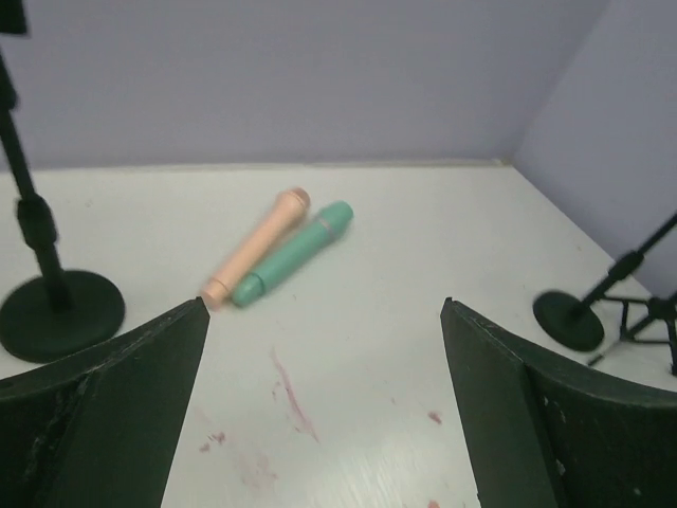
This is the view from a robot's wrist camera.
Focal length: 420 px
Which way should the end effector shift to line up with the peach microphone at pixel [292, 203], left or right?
Confirmed: left.
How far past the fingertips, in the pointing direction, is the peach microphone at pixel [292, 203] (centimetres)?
35.2 cm in the pointing direction.
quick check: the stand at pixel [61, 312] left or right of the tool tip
I'd say left.
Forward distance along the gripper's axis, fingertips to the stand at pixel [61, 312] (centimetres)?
Approximately 13.8 cm.
